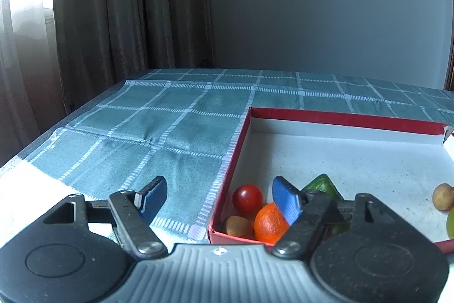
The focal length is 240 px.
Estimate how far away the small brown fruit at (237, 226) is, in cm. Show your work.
Real size ~ 1.9 cm
Endpoints: (225, 225), (253, 228)
Size in pixels = sqrt((253 - 225)**2 + (228 - 225)**2) = 28 px
Depth = focal length * real size / size in pixels = 240 * 1.9 / 28 = 16.3 cm
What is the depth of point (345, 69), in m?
1.006
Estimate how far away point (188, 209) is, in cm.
20.0
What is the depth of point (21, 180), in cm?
22.2
